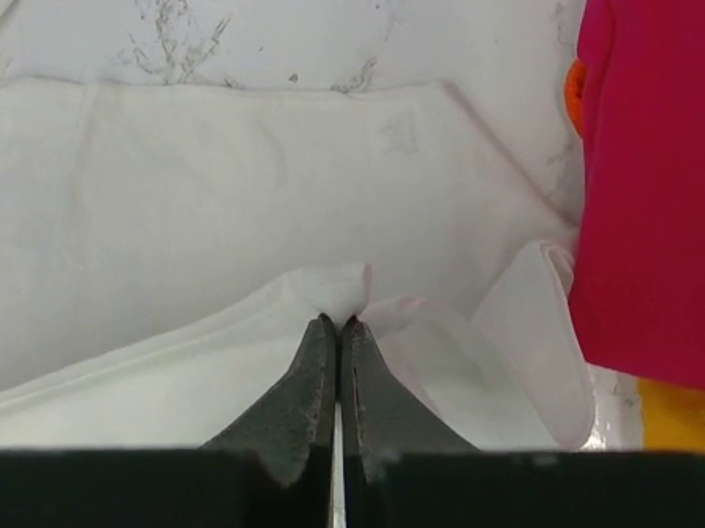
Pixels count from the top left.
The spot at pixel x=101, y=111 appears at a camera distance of 36.4 centimeters.
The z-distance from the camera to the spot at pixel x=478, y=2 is 31.4 centimeters.
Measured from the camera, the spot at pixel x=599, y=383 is 28.5 centimeters away.
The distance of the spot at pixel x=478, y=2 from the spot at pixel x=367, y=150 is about 9.5 centimeters.
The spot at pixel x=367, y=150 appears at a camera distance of 32.2 centimeters.
